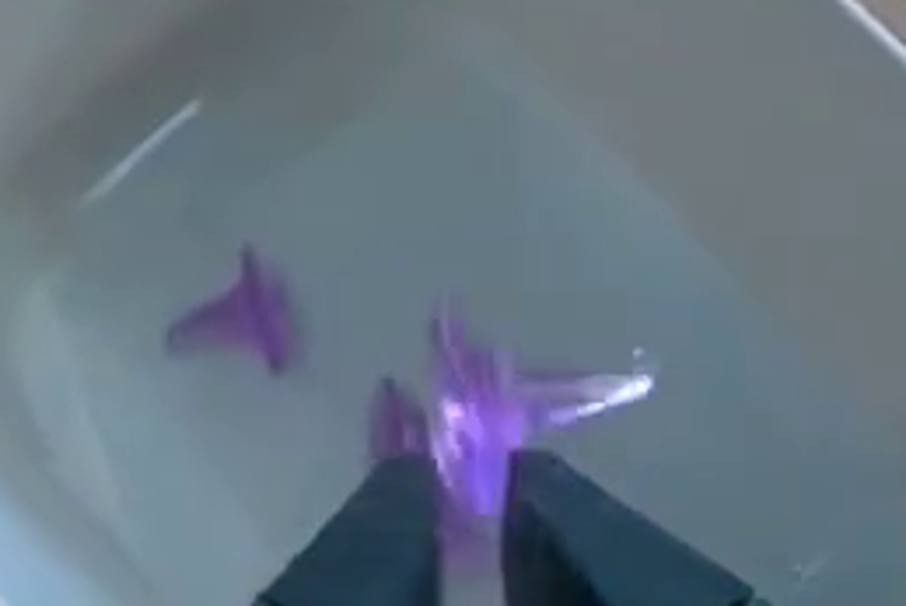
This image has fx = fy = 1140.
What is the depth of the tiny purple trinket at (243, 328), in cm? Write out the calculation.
Real span ≈ 2.0 cm
Opposite edges: (211, 298), (285, 368)
Span in the image = √((285 − 211)² + (368 − 298)²) = 102 px
Depth = focal length × real span / span in the image = 1140 × 2.0 / 102 = 22.4 cm
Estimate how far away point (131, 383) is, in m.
0.218
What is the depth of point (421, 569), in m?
0.079
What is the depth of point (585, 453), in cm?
21.5
